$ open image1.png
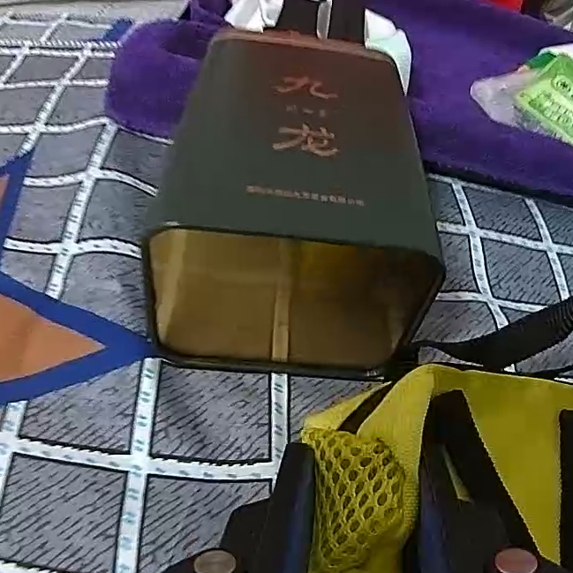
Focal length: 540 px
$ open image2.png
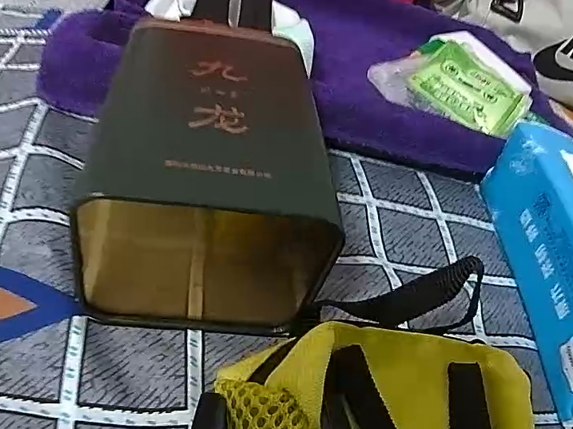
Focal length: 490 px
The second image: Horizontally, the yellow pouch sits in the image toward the right.
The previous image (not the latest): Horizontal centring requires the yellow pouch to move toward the left.
